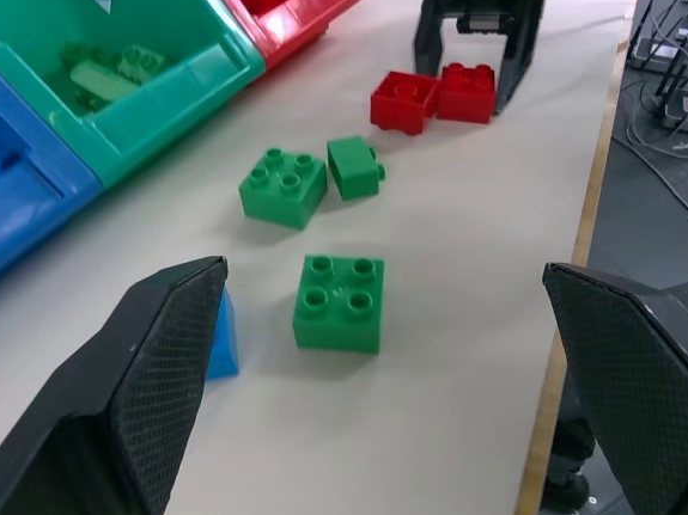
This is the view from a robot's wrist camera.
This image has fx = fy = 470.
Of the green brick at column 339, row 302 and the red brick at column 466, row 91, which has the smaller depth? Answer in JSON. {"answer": "green brick"}
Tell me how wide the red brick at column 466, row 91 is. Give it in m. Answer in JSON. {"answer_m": 0.031}
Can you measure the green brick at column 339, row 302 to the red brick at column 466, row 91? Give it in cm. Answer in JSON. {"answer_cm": 15.8}
